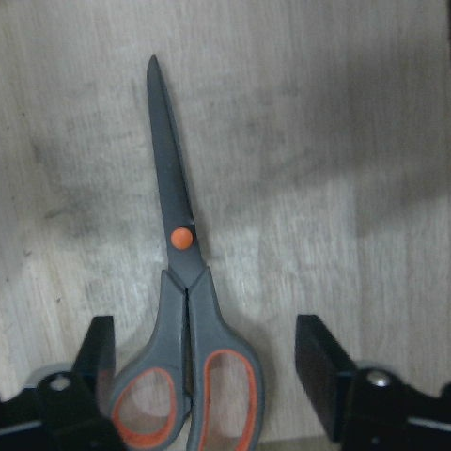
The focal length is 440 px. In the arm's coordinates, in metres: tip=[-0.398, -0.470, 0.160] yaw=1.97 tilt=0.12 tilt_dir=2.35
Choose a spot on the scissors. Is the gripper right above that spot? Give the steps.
Scissors: pixel (189, 305)
Spot straight below the gripper: (191, 294)
Error right in the picture ≈ -0.001 m
Error up in the picture ≈ -0.006 m
Picture right, in the arm's axes = (cos(yaw), sin(yaw)) = (cos(1.97), sin(1.97)) = (-0.389, 0.921)
Picture up, in the arm's axes = (-sin(yaw), cos(yaw)) = (-0.921, -0.389)
Move = error right · picture right + error up · picture up = -0.001 · (-0.389, 0.921) + (-0.006) · (-0.921, -0.389) = (0.006, 0.001) m
New position = tip + move = (-0.398, -0.470) + (0.006, 0.001) = (-0.392, -0.469) m
Length of the move = √(0.006² + 0.001²) = 0.006 m
Lined up (within 0.02 m)? 0.006 < 0.02, so yes
